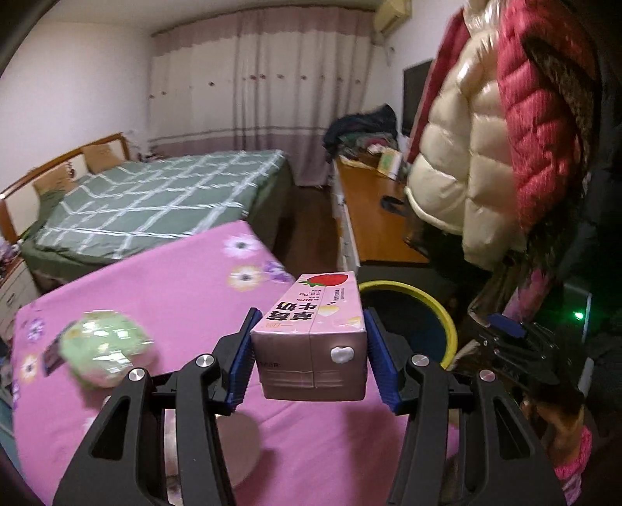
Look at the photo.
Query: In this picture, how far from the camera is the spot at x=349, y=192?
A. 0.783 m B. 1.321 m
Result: B
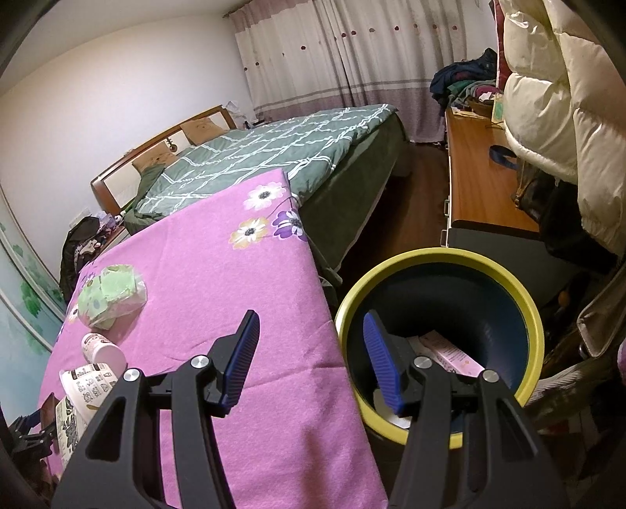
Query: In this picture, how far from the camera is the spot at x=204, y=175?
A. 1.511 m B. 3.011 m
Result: A
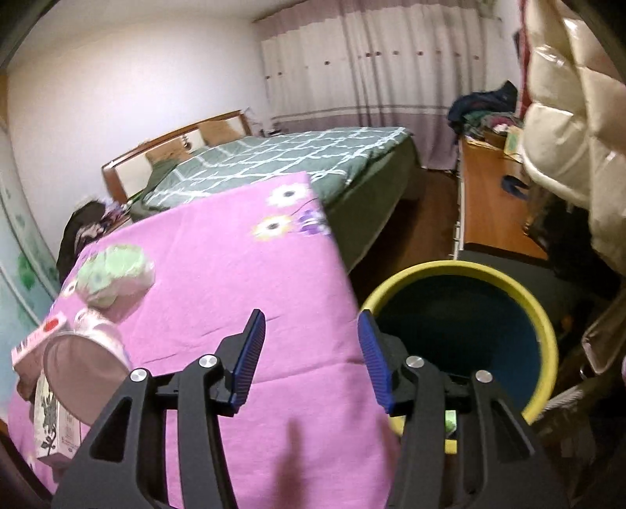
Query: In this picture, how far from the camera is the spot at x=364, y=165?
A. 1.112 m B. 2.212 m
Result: A
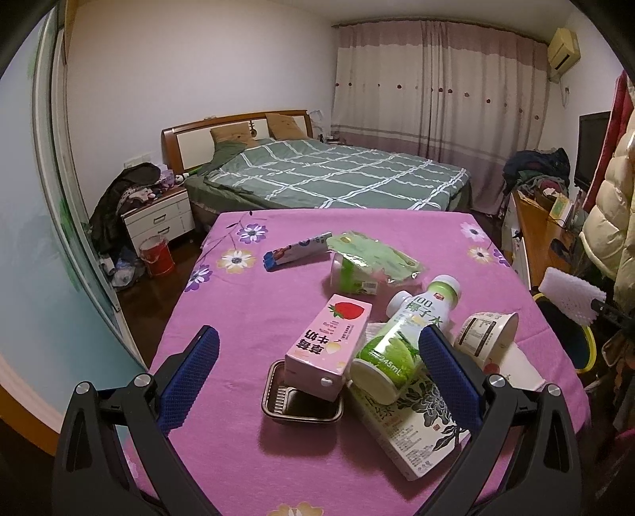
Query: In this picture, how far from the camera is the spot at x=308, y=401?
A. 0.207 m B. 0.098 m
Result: A
